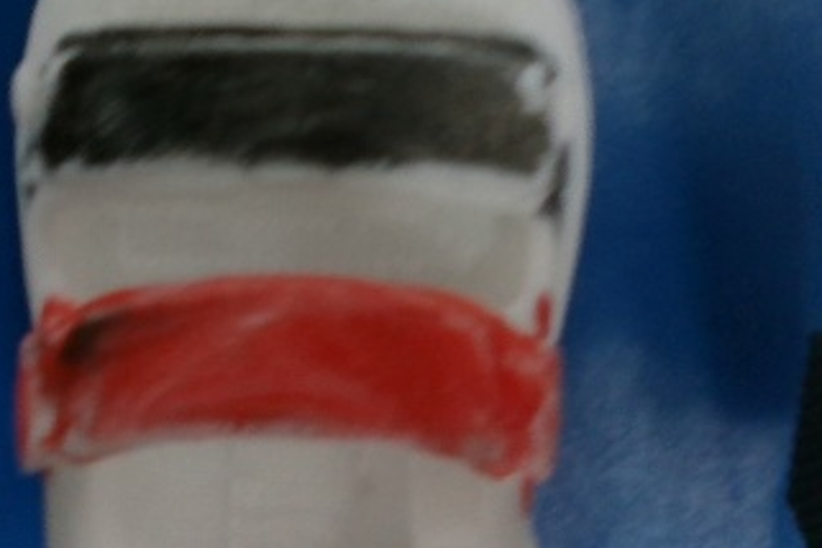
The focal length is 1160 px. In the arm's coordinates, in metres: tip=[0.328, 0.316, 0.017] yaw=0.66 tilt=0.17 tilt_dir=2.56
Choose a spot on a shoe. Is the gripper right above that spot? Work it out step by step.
Shoe: at (298, 239)
Where the gripper would land: (375, 416)
Error right in the picture ≈ -0.007 m
Error up in the picture ≈ 0.022 m
Picture right, in the arm's axes = (cos(yaw), sin(yaw)) = (cos(0.66), sin(0.66)) = (0.790, 0.613)
Picture up, in the arm's axes = (-sin(yaw), cos(yaw)) = (-0.613, 0.790)
Move = error right × picture right + error up × picture up = -0.007 × (0.790, 0.613) + 0.022 × (-0.613, 0.790) = (-0.019, 0.013) m
Target = tip + move = (0.328, 0.316) + (-0.019, 0.013) = (0.309, 0.329) m
Length of the move = √((-0.019)² + 0.013²) = 0.023 m
Lined up (within 0.02 m)? 0.023 ≥ 0.02, so no
